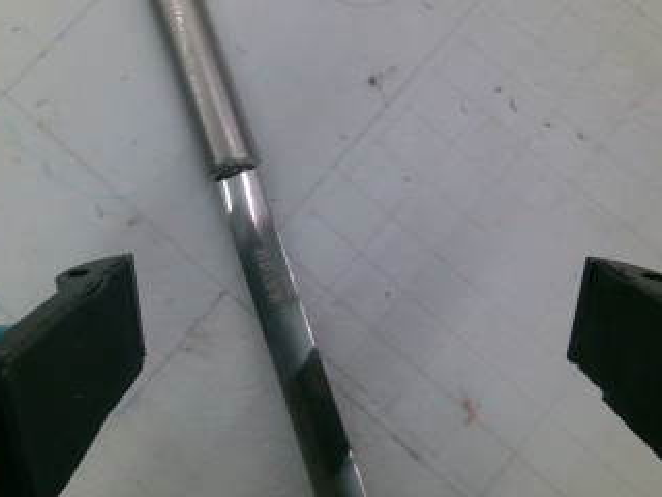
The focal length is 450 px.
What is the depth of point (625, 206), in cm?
18.2
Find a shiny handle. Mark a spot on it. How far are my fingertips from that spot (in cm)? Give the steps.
Where the fingertips would meet: at (348, 278), depth: about 11.4 cm
Shiny handle: at (205, 77), depth: about 18.7 cm
Forward = object depth - fingertip depth = 18.7 - 11.4 = 7.3 cm
Right of the fingertips: about -5.3 cm
Down from the fingertips: about -7.9 cm
Straight-line distance = sqrt(forward^2 + right^2 + down^2) = sqrt(7.3^2 + (-5.3)^2 + (-7.9)^2) = 12.0 cm
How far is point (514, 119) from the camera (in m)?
0.186
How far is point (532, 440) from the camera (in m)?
0.172
